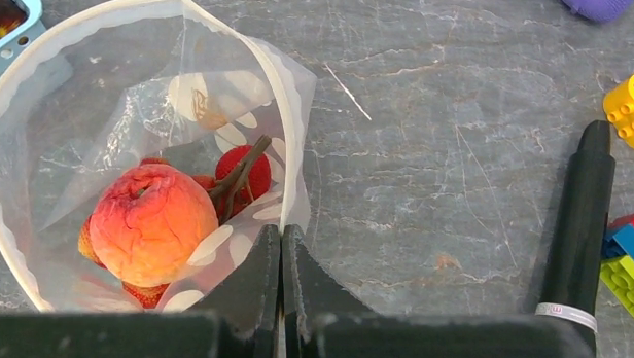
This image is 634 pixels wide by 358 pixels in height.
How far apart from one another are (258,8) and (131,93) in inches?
8.89

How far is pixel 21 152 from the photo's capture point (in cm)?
19.9

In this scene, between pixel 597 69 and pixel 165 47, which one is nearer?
pixel 165 47

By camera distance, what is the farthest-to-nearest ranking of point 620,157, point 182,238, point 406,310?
point 620,157
point 406,310
point 182,238

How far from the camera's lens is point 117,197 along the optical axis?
0.691 feet

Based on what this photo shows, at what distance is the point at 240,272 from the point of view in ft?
0.33

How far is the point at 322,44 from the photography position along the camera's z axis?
0.41 m

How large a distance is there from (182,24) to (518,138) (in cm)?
30.6

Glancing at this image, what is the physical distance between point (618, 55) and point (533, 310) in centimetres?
25.6

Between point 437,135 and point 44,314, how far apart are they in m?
0.38

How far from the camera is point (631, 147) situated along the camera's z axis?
402mm

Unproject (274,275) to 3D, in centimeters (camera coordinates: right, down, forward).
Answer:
(-1.0, 2.2, 10.0)

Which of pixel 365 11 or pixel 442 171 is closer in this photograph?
pixel 442 171

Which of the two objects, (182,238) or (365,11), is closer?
(182,238)

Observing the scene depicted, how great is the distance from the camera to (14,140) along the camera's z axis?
19.4 cm

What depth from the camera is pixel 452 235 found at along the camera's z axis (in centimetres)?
36.5

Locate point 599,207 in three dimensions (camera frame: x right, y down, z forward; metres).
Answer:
(0.214, 0.022, 0.352)

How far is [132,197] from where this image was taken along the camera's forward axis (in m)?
0.21

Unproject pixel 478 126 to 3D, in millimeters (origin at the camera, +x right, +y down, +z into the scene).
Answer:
(139, -46, 397)

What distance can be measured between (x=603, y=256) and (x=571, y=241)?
0.132ft

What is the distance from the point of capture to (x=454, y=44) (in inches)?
16.59

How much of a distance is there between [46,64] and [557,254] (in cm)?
35.8

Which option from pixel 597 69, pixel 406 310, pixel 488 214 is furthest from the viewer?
pixel 597 69
